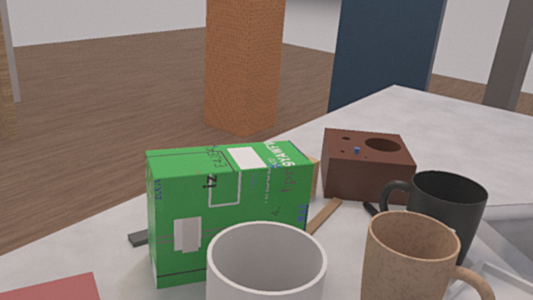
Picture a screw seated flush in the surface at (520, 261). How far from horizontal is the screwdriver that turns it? About 0°.
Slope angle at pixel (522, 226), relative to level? About 0°.
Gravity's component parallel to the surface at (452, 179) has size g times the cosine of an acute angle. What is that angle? About 1°.
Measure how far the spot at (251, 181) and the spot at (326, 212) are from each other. About 177 mm.
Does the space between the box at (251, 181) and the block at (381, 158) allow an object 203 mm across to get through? No.
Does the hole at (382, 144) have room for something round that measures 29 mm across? Yes.
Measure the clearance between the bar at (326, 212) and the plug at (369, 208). About 24 mm.
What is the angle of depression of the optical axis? About 23°.
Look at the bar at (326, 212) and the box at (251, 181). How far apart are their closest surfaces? About 12 mm.
